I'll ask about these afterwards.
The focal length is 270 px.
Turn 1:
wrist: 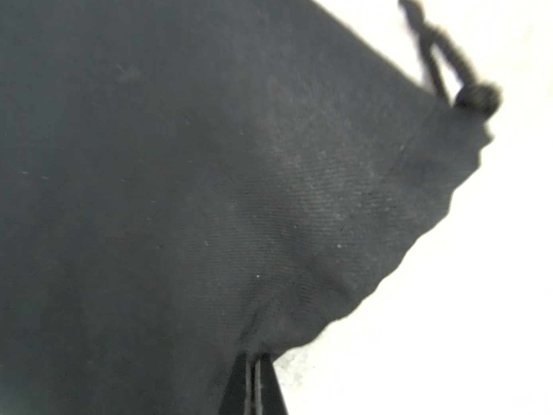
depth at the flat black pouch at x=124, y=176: 4.3 in
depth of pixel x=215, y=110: 4.1 in
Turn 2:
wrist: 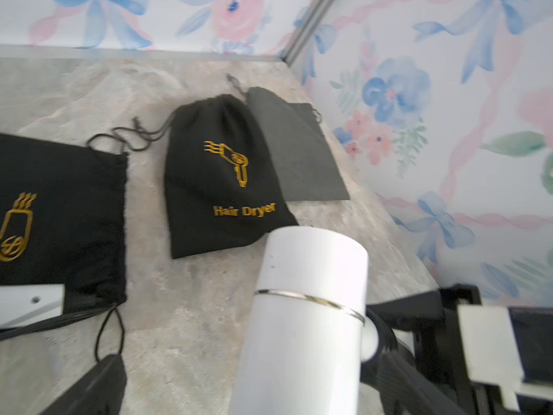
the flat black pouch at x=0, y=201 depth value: 9.8 in
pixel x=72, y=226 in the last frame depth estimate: 10.5 in
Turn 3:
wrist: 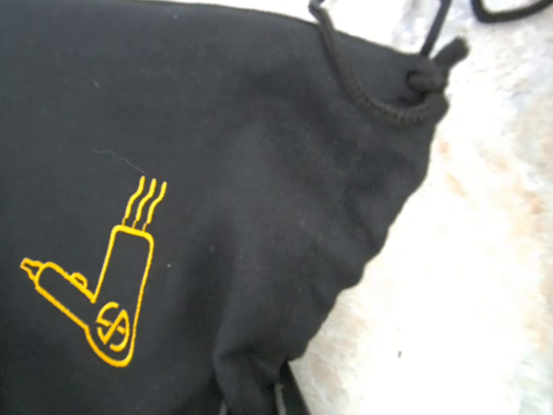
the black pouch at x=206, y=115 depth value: 4.0 in
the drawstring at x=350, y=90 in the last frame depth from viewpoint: 3.6 in
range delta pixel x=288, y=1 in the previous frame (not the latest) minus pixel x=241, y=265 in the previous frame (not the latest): 9.4 in
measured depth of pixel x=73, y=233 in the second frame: 10.4 in
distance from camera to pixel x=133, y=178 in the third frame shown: 4.1 in
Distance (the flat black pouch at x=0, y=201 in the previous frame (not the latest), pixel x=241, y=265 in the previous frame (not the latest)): 11.1 in
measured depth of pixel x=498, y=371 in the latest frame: 3.7 in
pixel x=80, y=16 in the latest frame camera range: 4.3 in
